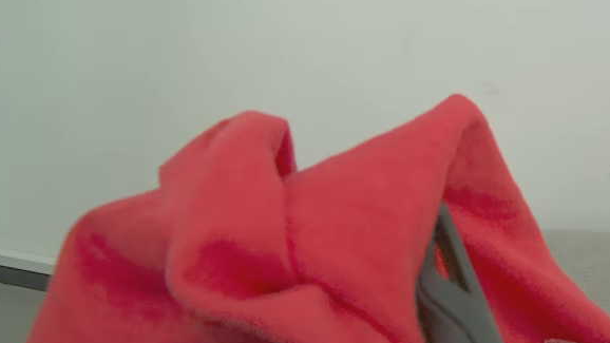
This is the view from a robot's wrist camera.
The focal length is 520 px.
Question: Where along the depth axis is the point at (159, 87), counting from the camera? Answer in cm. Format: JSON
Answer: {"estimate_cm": 72.0}

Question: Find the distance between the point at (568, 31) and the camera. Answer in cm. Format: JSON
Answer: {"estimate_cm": 52.3}

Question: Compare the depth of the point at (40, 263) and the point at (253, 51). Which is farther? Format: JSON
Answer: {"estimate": "point at (40, 263)"}

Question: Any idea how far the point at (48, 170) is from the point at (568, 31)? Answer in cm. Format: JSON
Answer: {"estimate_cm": 75.3}

